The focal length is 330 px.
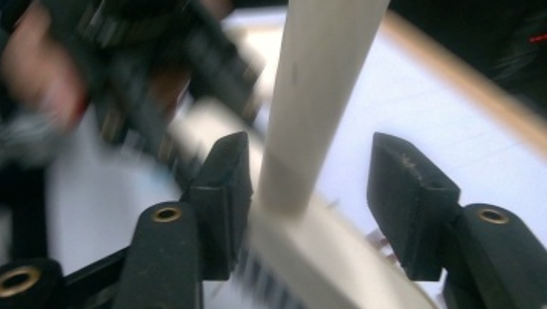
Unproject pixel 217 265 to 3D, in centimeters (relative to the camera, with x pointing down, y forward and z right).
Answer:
(2.5, 7.6, -1.3)

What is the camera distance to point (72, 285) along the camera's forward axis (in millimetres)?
62

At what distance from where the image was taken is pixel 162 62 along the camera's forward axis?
7.14 inches

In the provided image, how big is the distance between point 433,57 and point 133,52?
44.9 centimetres

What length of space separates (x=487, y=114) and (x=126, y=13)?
16.43 inches

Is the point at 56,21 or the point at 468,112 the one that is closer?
the point at 56,21

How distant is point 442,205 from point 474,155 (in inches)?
13.13

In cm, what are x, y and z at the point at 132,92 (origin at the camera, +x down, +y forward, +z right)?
(-2.8, 15.3, -6.5)

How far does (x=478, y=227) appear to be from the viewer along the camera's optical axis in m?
0.06

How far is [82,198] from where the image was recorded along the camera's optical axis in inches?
10.53

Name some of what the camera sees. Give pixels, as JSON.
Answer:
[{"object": "brush handle", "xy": [327, 81]}]

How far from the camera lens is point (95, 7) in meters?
0.15

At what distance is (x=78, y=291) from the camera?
0.204 feet

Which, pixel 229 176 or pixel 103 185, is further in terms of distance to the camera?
pixel 103 185

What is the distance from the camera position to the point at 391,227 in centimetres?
8.5

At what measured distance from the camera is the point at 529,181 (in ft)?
1.09

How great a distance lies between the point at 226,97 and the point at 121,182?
153 millimetres

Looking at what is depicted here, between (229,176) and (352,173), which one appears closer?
(229,176)
